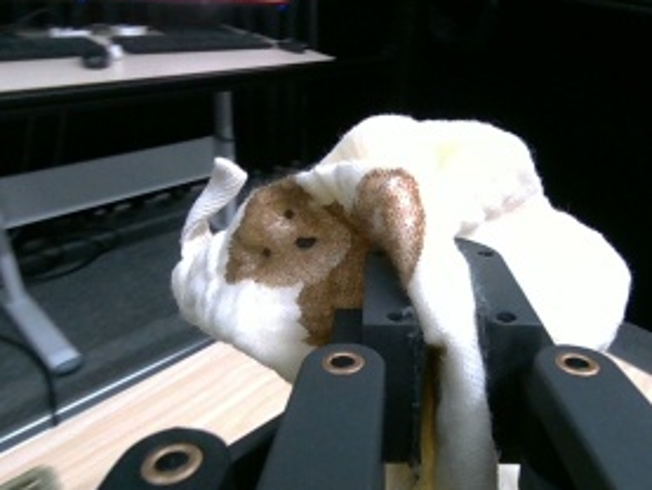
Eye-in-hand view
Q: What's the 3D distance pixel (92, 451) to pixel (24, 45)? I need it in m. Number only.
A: 1.21
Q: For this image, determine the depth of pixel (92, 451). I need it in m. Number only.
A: 0.46
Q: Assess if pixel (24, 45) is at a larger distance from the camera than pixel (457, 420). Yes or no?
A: yes
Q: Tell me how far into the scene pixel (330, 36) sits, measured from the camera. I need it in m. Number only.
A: 1.77
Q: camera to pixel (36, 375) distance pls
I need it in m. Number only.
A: 1.44
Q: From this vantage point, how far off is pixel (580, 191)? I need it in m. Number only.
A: 1.33
